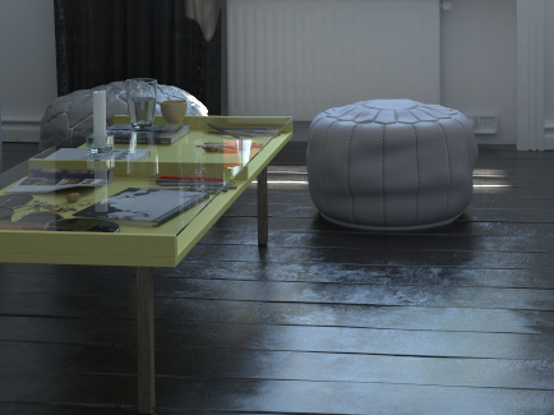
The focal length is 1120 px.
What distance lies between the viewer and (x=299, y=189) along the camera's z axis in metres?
4.44

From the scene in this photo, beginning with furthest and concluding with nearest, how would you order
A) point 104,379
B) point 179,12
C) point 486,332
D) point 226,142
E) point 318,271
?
point 226,142, point 179,12, point 318,271, point 486,332, point 104,379

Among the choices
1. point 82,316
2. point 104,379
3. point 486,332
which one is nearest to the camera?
point 104,379

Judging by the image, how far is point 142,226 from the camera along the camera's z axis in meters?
9.33

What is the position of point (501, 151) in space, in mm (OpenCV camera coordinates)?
(1003, -243, 5052)

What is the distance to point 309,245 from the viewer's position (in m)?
3.71

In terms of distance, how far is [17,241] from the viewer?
2.42 meters

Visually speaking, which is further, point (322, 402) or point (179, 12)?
point (179, 12)

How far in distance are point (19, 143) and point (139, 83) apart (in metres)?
2.15

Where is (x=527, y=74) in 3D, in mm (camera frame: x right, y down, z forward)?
(1121, -579, 4971)

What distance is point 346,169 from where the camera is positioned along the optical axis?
380cm

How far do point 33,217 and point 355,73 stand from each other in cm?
511

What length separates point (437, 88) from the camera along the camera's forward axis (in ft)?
16.8

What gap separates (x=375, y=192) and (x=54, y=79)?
2202 millimetres

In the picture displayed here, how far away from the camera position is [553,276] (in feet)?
10.9

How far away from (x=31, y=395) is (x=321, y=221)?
154 cm

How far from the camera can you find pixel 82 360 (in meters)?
2.84

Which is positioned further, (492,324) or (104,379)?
(492,324)

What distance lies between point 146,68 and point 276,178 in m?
0.96

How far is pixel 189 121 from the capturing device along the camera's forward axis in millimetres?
9477

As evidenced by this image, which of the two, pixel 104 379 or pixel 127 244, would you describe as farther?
pixel 104 379

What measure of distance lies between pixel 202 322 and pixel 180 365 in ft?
0.94

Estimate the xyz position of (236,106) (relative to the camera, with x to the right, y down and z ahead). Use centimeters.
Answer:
(-19, -47, 530)
